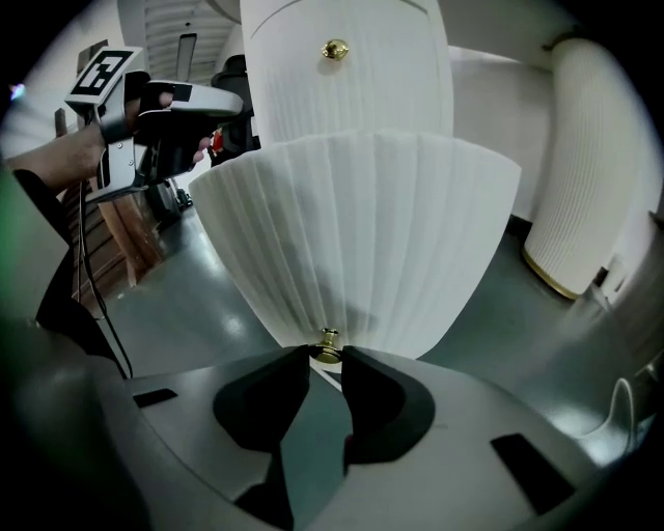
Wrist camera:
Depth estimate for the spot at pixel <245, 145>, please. The camera is 844 mm from the spot at pixel <245, 145>.
